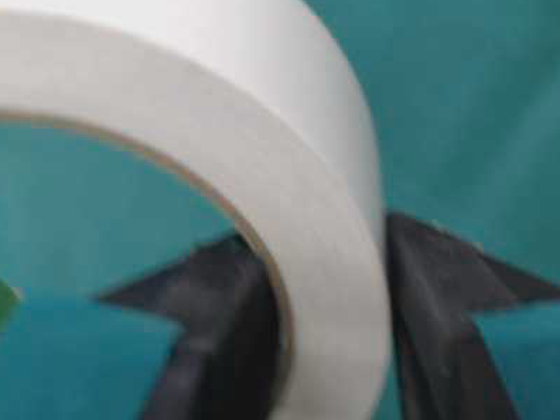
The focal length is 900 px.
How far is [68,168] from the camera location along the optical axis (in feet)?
1.507

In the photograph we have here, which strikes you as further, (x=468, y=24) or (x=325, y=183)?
(x=468, y=24)

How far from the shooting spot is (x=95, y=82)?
106 mm

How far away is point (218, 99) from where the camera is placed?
10.7 centimetres

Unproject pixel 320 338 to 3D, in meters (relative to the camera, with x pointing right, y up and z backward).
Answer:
(0.006, -0.018, -0.128)

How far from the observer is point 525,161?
1.134ft

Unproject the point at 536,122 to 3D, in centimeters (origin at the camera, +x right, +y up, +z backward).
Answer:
(10.0, 3.4, -34.6)

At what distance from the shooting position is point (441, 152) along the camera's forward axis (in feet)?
1.190

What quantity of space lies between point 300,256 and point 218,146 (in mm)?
20

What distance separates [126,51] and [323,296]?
0.141 ft

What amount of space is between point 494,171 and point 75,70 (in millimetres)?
269

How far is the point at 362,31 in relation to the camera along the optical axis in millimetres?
377

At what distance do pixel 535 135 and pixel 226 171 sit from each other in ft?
0.842

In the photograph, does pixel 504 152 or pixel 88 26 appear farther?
pixel 504 152

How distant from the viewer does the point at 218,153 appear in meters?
0.111

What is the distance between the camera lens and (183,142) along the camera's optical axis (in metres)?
0.110

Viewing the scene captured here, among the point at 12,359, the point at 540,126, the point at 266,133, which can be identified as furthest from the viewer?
the point at 540,126

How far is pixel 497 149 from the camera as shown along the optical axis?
1.154 feet

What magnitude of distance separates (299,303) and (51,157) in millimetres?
362

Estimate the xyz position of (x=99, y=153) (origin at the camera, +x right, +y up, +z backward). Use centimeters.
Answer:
(-9.0, 2.8, -45.0)

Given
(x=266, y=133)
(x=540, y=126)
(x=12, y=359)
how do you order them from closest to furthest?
(x=12, y=359)
(x=266, y=133)
(x=540, y=126)

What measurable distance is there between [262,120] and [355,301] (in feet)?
0.101

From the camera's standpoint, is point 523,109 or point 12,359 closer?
point 12,359
